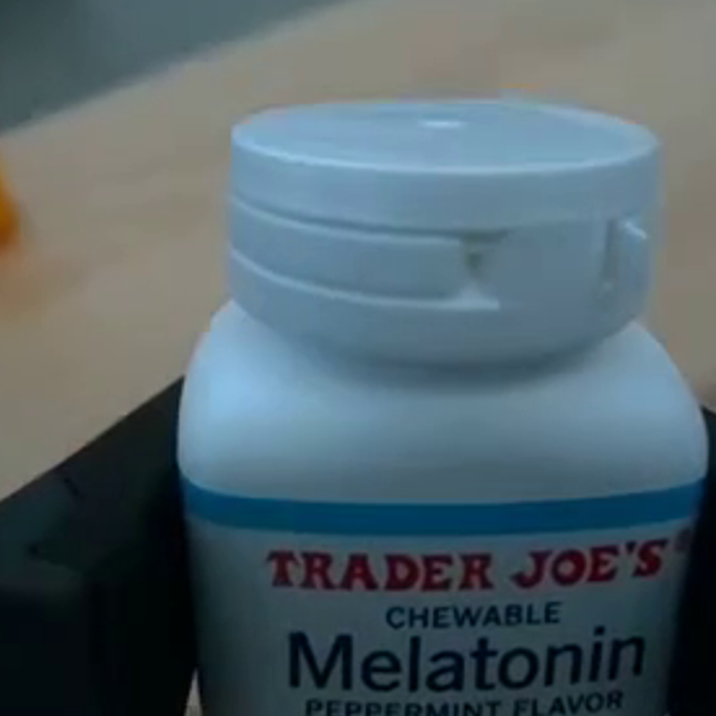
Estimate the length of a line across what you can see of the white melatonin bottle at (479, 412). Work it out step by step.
Actual size ≈ 4.5 cm
Endpoints: (180, 412), (699, 412)
Apparent size = 699 - 180 = 519 px
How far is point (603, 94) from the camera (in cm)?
26.3
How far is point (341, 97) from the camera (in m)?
0.28
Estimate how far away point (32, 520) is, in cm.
6.5
